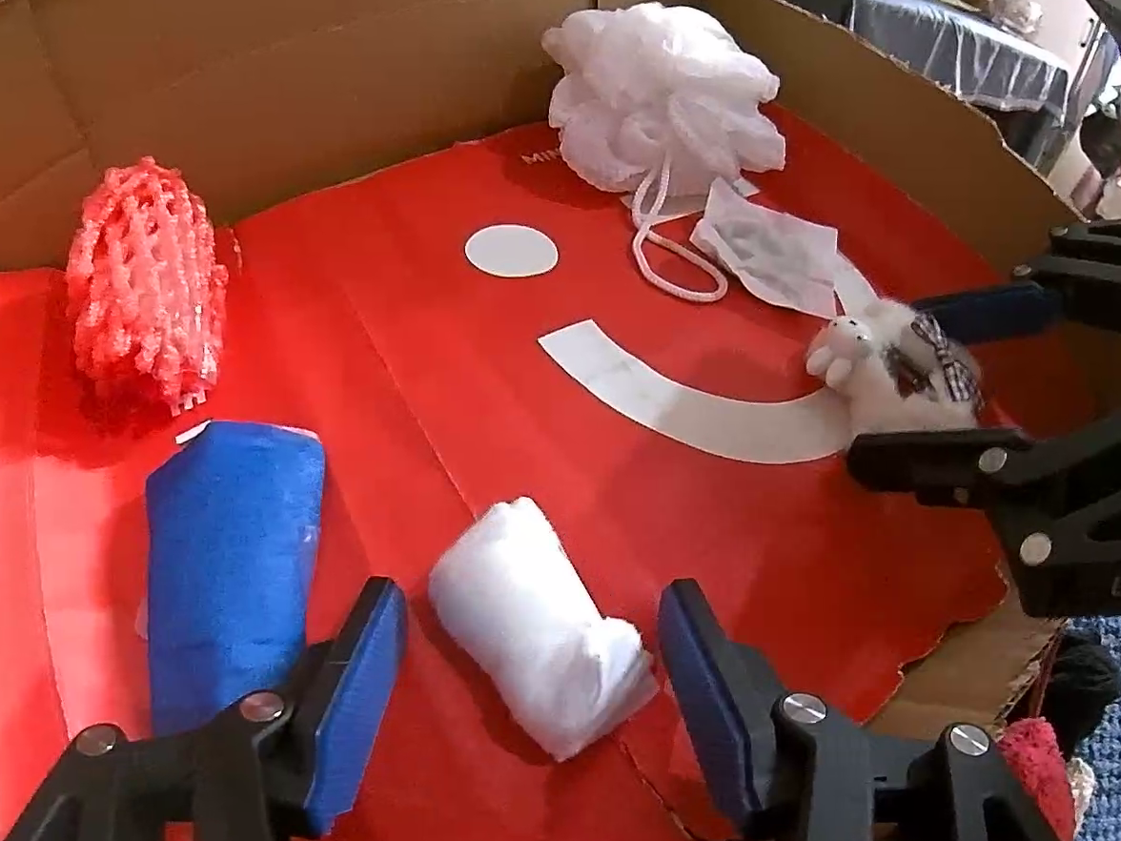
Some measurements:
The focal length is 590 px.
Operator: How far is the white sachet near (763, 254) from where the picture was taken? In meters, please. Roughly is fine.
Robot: 0.18 meters
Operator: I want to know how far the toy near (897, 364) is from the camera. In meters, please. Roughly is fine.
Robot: 0.15 meters
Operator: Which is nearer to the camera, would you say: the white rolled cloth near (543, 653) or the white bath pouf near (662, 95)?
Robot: the white rolled cloth
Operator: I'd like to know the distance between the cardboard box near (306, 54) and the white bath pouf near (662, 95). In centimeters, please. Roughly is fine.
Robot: 13 centimeters
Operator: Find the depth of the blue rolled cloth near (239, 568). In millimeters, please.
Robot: 115 millimeters
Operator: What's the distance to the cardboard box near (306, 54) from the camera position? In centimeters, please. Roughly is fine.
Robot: 17 centimeters
